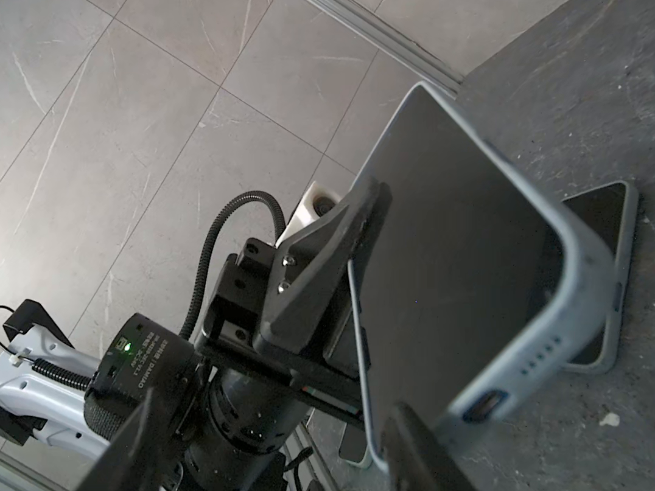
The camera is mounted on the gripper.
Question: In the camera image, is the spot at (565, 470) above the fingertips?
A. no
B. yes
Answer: A. no

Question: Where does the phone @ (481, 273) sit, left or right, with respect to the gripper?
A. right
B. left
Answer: A. right

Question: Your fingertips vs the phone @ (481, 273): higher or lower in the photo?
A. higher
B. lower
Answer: B. lower

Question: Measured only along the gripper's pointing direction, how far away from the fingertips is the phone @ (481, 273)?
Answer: 0.5 inches.

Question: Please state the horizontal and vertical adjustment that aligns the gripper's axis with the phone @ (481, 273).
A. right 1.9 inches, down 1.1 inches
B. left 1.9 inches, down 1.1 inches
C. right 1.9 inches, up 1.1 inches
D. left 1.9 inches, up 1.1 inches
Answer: C. right 1.9 inches, up 1.1 inches

